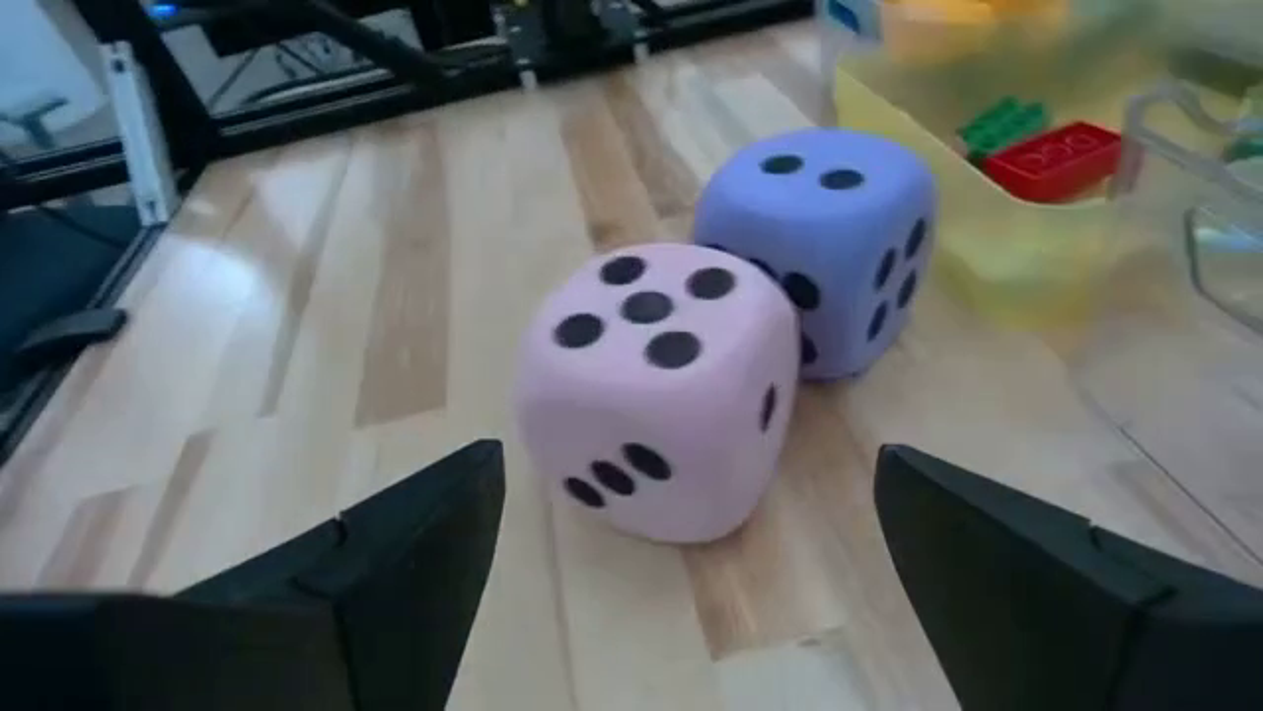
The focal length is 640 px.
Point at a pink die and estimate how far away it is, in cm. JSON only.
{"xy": [660, 354], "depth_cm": 19.4}
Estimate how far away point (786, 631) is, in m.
0.20
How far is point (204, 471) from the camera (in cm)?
29.9
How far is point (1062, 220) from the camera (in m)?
0.24
